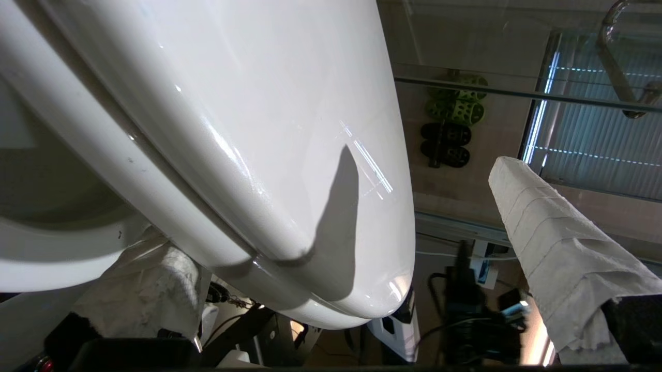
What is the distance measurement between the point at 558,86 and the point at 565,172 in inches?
14.20

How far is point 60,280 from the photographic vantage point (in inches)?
8.86

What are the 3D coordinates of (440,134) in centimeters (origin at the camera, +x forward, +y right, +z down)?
(150.1, 48.4, -24.9)

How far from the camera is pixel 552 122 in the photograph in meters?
1.369

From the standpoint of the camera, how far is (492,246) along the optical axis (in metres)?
1.074

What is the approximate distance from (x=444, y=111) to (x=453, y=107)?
4.5cm

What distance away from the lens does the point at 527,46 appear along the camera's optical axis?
4.089 feet

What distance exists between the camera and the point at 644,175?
4.268 ft

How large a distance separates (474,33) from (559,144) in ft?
1.888

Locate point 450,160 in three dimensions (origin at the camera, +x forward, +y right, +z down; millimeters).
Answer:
(1496, 528, -130)

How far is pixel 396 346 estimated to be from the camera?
23.16 inches

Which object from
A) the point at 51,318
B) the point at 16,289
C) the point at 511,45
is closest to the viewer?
the point at 16,289

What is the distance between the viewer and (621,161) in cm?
131.8

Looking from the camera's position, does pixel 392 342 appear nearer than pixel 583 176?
Yes

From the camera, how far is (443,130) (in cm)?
148.9

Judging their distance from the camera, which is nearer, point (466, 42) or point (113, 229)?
point (113, 229)

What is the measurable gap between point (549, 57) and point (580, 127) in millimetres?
315

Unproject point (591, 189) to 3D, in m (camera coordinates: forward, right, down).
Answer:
(1.378, 1.066, -0.004)

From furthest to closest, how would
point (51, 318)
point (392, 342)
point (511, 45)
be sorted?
1. point (511, 45)
2. point (392, 342)
3. point (51, 318)

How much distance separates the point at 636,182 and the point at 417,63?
3.246 ft

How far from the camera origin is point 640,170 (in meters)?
1.302

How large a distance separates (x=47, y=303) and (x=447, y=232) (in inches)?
40.88
